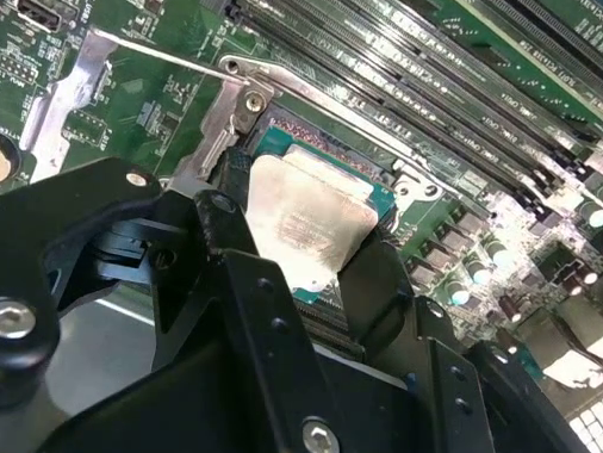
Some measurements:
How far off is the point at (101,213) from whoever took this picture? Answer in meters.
0.087 meters.
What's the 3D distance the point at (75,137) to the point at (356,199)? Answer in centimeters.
It's about 11.3 centimeters.
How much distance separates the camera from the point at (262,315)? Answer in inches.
3.1 inches, roughly.
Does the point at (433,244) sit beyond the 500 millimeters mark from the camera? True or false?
False
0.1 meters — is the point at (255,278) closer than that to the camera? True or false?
True
